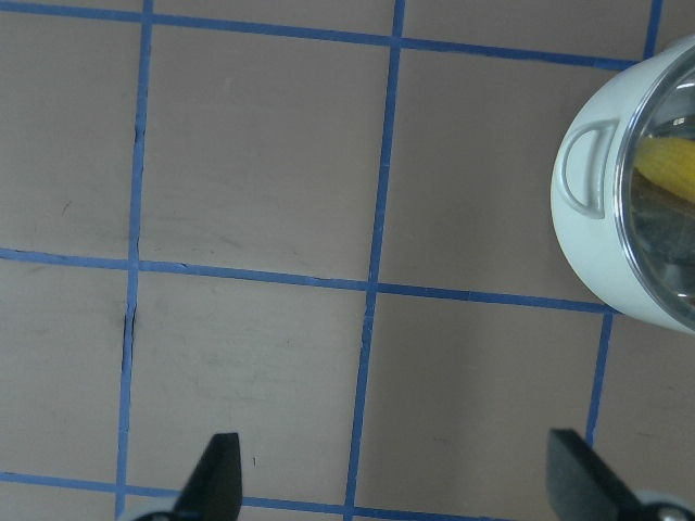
the lid located at (655, 189) left/right from fingers (meters) = right: 0.259
hand lateral shift for the corn located at (665, 160) (meters) = right: 0.241
